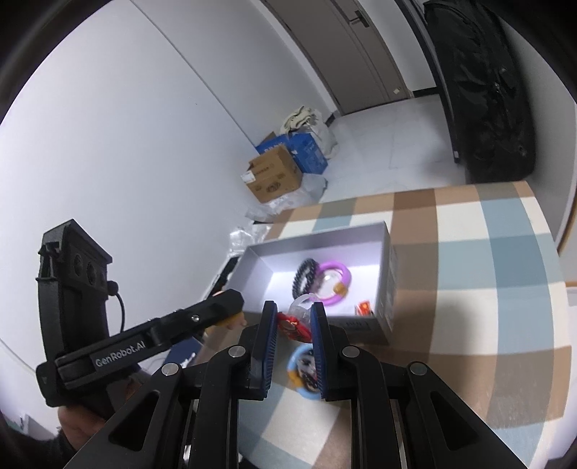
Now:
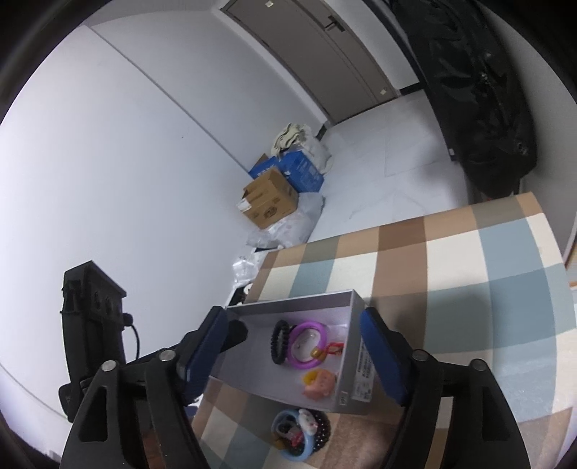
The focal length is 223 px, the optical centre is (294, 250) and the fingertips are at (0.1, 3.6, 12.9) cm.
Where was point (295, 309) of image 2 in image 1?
[324, 244]
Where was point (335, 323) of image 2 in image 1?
[355, 264]
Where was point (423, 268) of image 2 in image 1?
[434, 225]
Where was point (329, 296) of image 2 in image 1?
[360, 229]
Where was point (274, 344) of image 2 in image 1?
[298, 280]
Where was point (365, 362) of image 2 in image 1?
[391, 287]
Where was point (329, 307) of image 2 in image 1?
[358, 243]
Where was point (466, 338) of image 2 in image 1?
[473, 279]
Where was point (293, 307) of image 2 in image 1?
[323, 242]
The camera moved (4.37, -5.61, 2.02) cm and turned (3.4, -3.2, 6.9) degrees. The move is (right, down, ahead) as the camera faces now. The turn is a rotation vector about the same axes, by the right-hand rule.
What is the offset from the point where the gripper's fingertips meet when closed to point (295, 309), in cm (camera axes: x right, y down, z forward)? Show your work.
Same point in image 1: (324, 244)
Lens distortion: small
With the camera's turn undone = (324, 244) rotated by (-3.4, 3.2, -6.9) degrees = (337, 253)
Disparity in y = 253 − 309 = -56 px
Pixels from centre = 253 − 250 = 3 px
Depth = (focal length × move down − pixels from centre × move ahead) ÷ disparity = (223 × (-5.61) − 3 × 2.02) ÷ (-56) = (-1251.03 − 6.06) ÷ (-56) = -1257.09 ÷ (-56) = 22.4 cm
Right of the camera = (x − centre x) × depth ÷ focal length = (295 − 294) × 22.4 ÷ 223 = 0.1 cm
Down from the camera = (y − centre y) × depth ÷ focal length = (309 − 250) × 22.4 ÷ 223 = 5.9 cm
Offset = (right, down, depth) − fingertips = (0.1, 5.9, 22.4) − (0.1, 3.6, 12.9) = (0.0, 2.3, 9.5) cm
Between the fingers? no
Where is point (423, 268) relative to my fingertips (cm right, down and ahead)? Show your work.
Same point in image 1: (434, 225)
Lens distortion: too large to triangulate
Depth by eye ≈ 20.1 cm
Right of the camera ≈ 13.3 cm
Down from the camera ≈ 1.9 cm
Offset = (right, down, depth) − fingertips = (13.3, 1.9, 20.1) − (0.1, 3.6, 12.9) = (13.2, -1.7, 7.2) cm
Between the fingers? no
